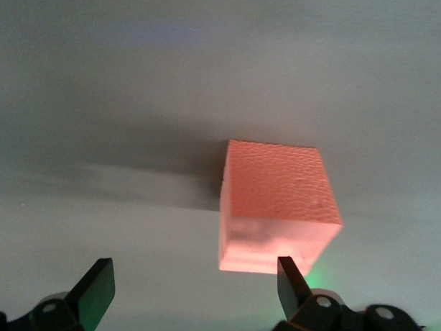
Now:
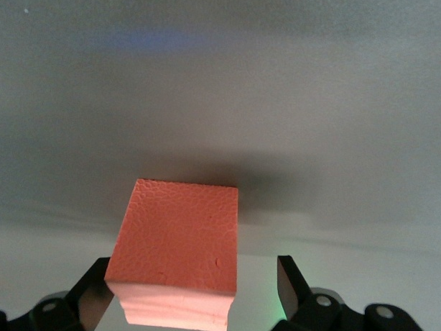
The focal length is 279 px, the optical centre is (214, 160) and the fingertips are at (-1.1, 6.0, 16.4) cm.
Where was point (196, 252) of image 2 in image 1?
[300, 196]
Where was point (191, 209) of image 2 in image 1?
[284, 164]
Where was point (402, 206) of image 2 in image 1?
out of view
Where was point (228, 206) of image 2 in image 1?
[314, 162]
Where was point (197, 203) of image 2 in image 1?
[288, 159]
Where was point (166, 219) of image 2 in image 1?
[266, 171]
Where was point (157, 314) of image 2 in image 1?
[252, 258]
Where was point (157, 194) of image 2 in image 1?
[251, 152]
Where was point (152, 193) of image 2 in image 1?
[247, 151]
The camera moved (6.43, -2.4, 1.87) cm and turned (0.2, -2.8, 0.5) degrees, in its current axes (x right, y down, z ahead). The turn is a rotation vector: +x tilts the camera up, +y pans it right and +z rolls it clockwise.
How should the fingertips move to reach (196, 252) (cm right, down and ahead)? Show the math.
In image 1: (300, 196)
Lens distortion: small
With the camera's turn undone = (300, 196) rotated by (-0.2, 2.8, -0.5) degrees = (316, 197)
Parallax in x = 316 - 196 = 120 px
Pixels from centre = 316 - 214 = 102 px
Depth = (focal length · move right - pixels from centre · move ahead) / parallax = (279 · 6.43 - 102 · 1.87) / 120 = (1793.97 - 190.74) / 120 = 1603.23 / 120 = 13.4 cm
Right of the camera = (x - centre x) · depth / focal length = (196 - 214) · 13.4 / 279 = -0.9 cm
Down from the camera = (y - centre y) · depth / focal length = (252 - 160) · 13.4 / 279 = 4.4 cm
Offset = (right, down, depth) - fingertips = (-0.9, 4.4, 13.4) - (-1.1, 6.0, 16.4) = (0.2, -1.6, -3.0) cm
Between the fingers? no
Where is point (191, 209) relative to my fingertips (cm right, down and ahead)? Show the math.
In image 1: (284, 164)
Lens distortion: small
With the camera's turn undone = (284, 164) rotated by (-0.2, 2.8, -0.5) degrees = (299, 164)
Parallax in x = 299 - 191 = 108 px
Pixels from centre = 299 - 214 = 85 px
Depth = (focal length · move right - pixels from centre · move ahead) / parallax = (279 · 6.43 - 85 · 1.87) / 108 = (1793.97 - 158.95) / 108 = 1635.02 / 108 = 15.1 cm
Right of the camera = (x - centre x) · depth / focal length = (191 - 214) · 15.1 / 279 = -1.2 cm
Down from the camera = (y - centre y) · depth / focal length = (209 - 160) · 15.1 / 279 = 2.7 cm
Offset = (right, down, depth) - fingertips = (-1.2, 2.7, 15.1) - (-1.1, 6.0, 16.4) = (-0.1, -3.3, -1.3) cm
Between the fingers? no
